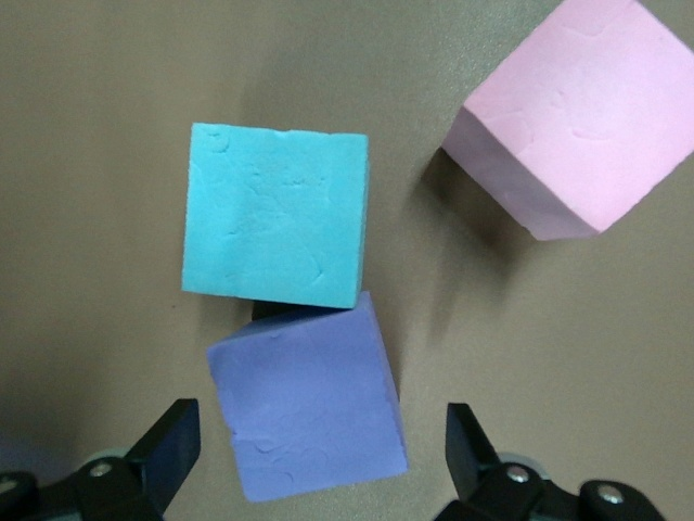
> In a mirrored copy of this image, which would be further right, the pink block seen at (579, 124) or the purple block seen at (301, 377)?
The purple block.
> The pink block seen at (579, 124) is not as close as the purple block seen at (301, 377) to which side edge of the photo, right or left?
Left.
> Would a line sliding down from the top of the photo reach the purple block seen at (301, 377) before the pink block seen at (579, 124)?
No.
